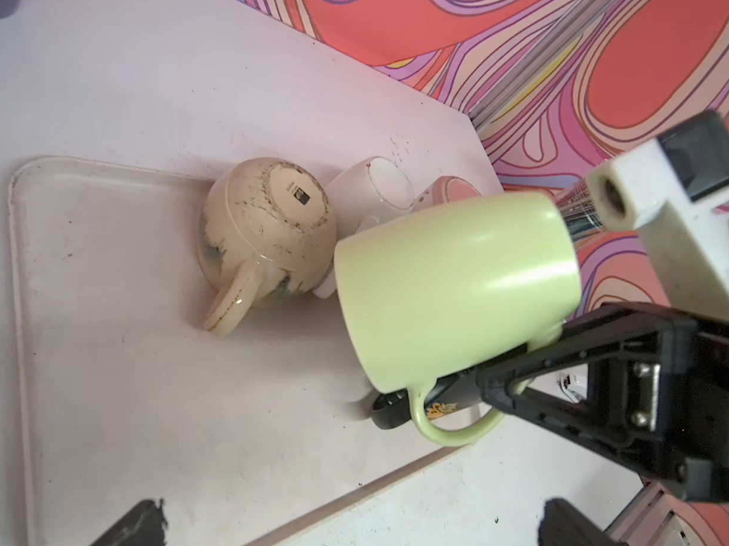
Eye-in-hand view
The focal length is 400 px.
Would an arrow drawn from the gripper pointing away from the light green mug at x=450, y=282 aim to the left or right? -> left
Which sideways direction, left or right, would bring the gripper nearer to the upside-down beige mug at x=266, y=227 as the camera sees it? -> left
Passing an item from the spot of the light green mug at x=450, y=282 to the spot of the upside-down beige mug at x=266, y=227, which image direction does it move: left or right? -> left
